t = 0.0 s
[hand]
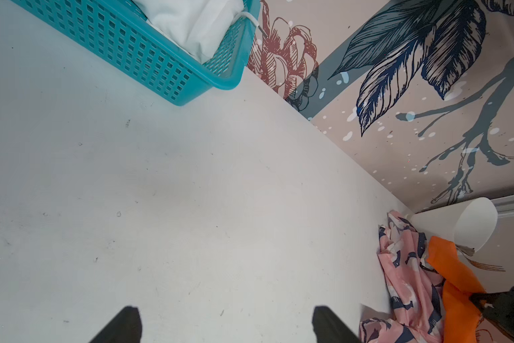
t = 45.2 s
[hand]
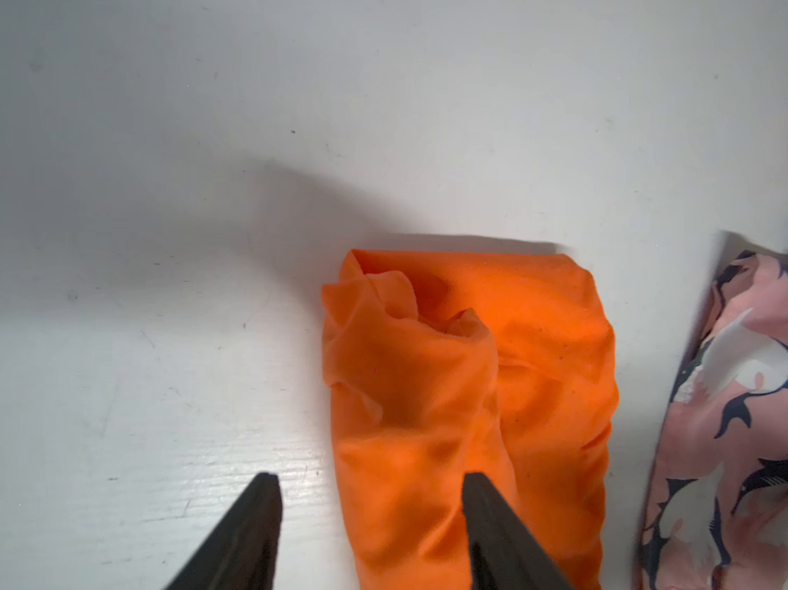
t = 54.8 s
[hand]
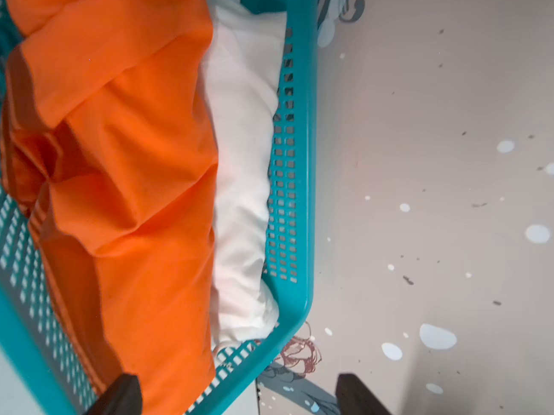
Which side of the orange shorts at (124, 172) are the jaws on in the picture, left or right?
Right
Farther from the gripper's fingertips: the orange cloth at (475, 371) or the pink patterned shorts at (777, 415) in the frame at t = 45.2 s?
The pink patterned shorts
